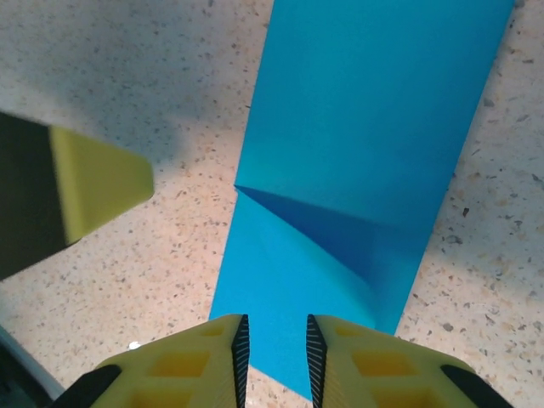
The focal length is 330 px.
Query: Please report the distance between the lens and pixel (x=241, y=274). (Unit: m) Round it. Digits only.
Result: 0.18
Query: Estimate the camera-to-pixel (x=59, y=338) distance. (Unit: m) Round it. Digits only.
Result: 0.26
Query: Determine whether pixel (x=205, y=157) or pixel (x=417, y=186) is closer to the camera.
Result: pixel (x=417, y=186)
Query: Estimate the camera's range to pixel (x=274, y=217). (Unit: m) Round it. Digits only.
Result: 0.17
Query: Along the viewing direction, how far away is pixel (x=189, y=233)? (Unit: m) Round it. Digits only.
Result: 0.20
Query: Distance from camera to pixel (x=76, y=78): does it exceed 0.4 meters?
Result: no
